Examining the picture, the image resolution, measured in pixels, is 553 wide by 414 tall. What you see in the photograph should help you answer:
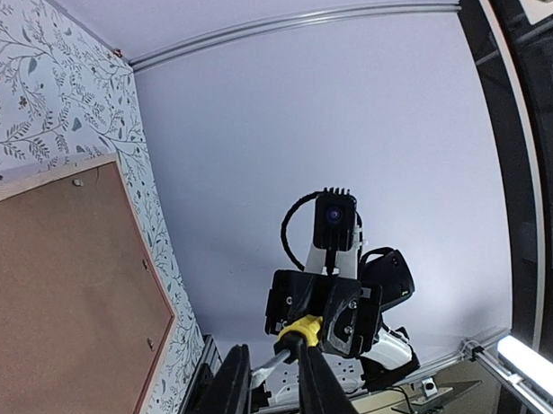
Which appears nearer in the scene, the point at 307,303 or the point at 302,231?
the point at 307,303

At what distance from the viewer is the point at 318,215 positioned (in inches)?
10.34

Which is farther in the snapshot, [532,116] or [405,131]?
[532,116]

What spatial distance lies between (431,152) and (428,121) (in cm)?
8.0

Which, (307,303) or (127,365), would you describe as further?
(127,365)

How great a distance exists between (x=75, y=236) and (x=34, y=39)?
0.275 metres

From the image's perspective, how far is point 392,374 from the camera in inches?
19.40

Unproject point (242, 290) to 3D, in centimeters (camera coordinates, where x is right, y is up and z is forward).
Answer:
(-8.4, -20.6, 73.4)

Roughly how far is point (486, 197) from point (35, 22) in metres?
1.064

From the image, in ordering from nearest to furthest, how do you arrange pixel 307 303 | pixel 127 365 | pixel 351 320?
pixel 307 303 < pixel 351 320 < pixel 127 365

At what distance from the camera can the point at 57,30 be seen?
1.083 ft

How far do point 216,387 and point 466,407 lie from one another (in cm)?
316.8

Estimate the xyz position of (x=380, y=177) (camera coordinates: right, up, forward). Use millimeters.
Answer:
(256, 73, 723)

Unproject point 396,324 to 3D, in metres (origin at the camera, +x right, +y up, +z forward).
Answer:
(0.332, -0.328, 0.767)

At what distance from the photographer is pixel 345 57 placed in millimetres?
693

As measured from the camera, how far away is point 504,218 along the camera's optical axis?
29.26 inches

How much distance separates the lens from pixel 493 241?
748mm

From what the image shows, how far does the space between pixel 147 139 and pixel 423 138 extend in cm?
69.2

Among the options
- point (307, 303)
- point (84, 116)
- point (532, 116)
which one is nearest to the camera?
point (307, 303)

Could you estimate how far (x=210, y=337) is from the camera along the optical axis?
73.7 cm

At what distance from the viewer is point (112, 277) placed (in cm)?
37.8

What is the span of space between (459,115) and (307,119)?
0.429m

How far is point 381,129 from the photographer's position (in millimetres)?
711
